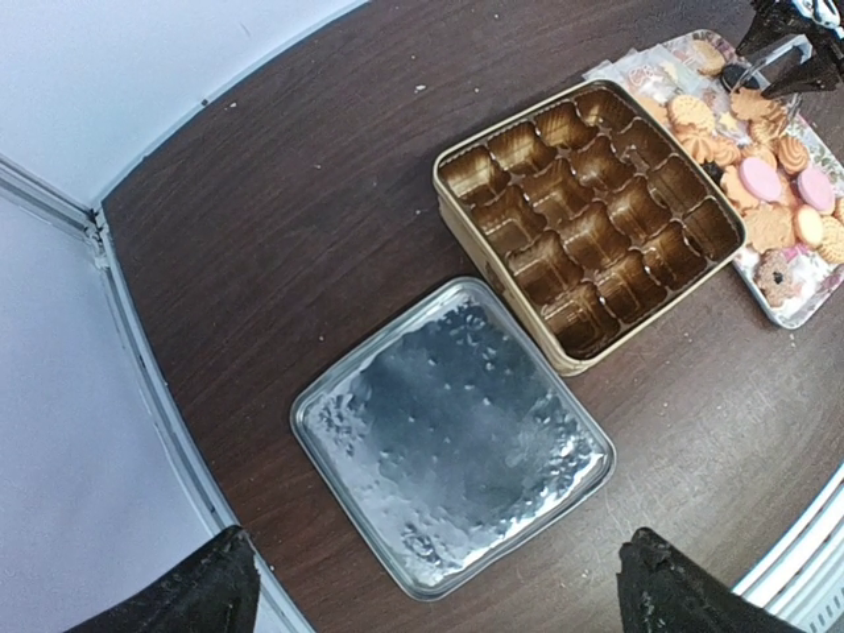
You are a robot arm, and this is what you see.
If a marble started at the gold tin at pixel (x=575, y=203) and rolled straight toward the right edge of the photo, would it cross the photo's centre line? no
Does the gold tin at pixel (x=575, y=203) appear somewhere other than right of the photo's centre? no
